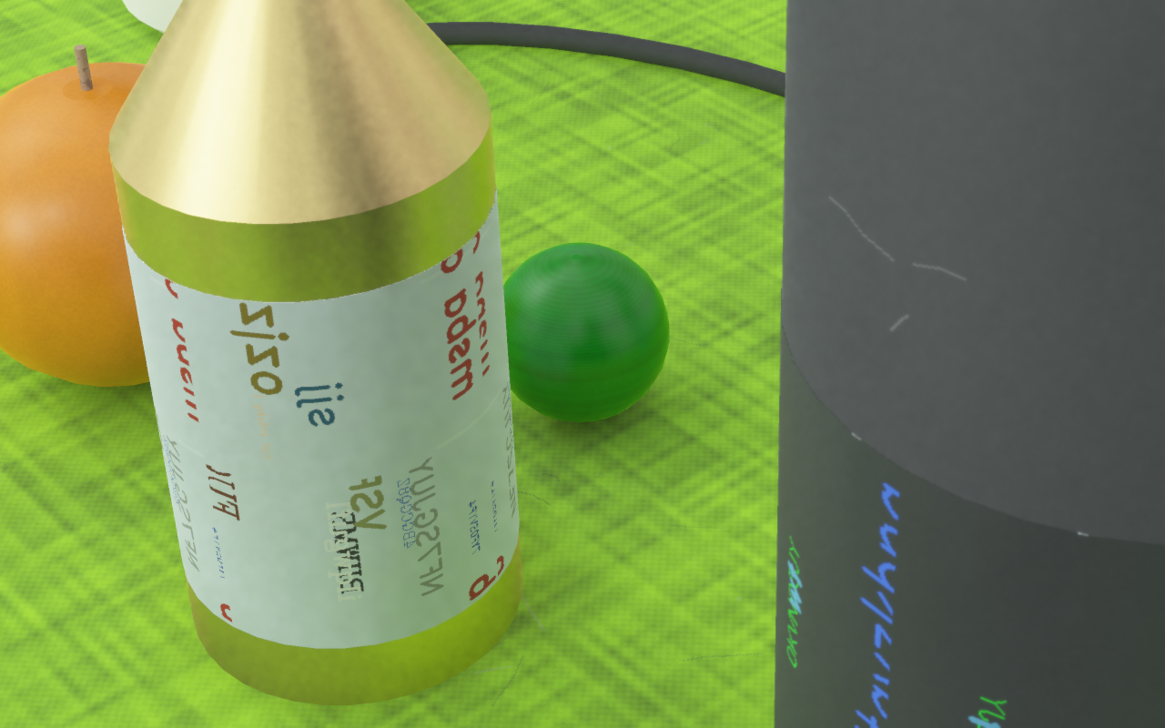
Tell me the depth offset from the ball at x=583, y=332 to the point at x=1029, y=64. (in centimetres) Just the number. -27.7
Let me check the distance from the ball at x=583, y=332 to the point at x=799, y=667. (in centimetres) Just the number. 20.7
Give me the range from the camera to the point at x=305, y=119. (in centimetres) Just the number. 38.3
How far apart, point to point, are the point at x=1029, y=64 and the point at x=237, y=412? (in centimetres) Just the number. 22.2
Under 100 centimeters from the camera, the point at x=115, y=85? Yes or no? yes
